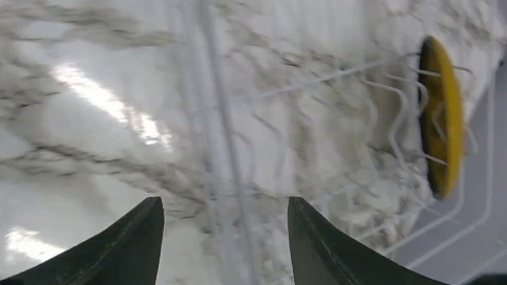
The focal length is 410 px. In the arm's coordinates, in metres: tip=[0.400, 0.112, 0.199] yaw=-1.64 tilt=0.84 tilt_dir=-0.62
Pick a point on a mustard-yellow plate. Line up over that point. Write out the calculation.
Mustard-yellow plate: at (442, 123)
Going straight down, the gripper lands at: (108, 141)
Offset right in the picture: about 0.246 m
Offset up in the picture: about 0.006 m
Picture right, in the arm's axes = (cos(yaw), sin(yaw)) = (cos(-1.64), sin(-1.64)) = (-0.069, -0.998)
Picture up, in the arm's axes = (-sin(yaw), cos(yaw)) = (0.998, -0.069)
Move = offset right * picture right + offset up * picture up = 0.246 * (-0.069, -0.998) + 0.006 * (0.998, -0.069) = (-0.011, -0.246) m
Goal = tip + move = (0.400, 0.112) + (-0.011, -0.246) = (0.389, -0.134) m
Distance to move = sqrt((-0.011)^2 + (-0.246)^2) = 0.246 m
Lined up before moving (within 0.02 m)? 0.246 >= 0.02, so no
